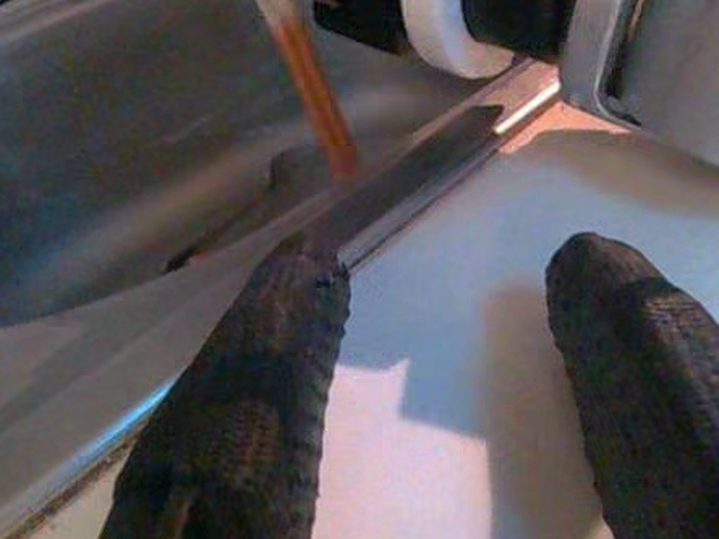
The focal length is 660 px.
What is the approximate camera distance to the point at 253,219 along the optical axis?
51.1cm

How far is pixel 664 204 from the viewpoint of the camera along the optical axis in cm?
13.0

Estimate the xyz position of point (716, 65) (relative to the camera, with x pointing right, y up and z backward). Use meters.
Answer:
(0.055, 0.032, -0.097)

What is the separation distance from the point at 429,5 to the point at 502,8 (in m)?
0.01

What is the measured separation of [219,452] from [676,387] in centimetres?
4.4

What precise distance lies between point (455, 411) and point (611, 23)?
0.07 meters

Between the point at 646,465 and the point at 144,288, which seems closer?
the point at 646,465

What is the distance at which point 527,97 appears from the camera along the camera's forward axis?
0.581 feet

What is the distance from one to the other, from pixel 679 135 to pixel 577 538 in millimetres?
66

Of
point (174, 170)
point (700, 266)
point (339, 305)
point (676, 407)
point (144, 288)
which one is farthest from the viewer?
point (174, 170)

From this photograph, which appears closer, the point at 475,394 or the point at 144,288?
the point at 475,394

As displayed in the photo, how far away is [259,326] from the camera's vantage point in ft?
0.25

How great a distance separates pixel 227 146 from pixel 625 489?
20.66 inches

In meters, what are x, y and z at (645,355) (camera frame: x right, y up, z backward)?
(0.030, -0.009, -0.067)

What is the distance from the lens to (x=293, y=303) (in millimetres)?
81

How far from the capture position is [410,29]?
0.13 metres

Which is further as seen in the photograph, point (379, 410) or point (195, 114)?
point (195, 114)

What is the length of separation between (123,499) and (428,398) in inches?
2.22

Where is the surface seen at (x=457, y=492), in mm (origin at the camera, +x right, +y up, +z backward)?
(14, -32, -95)

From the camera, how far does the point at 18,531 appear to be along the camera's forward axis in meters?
0.11

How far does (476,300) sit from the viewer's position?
123mm

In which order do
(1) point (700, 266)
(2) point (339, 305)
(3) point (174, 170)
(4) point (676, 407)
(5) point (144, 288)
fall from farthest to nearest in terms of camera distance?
(3) point (174, 170)
(5) point (144, 288)
(1) point (700, 266)
(2) point (339, 305)
(4) point (676, 407)

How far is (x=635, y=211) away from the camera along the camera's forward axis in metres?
0.13
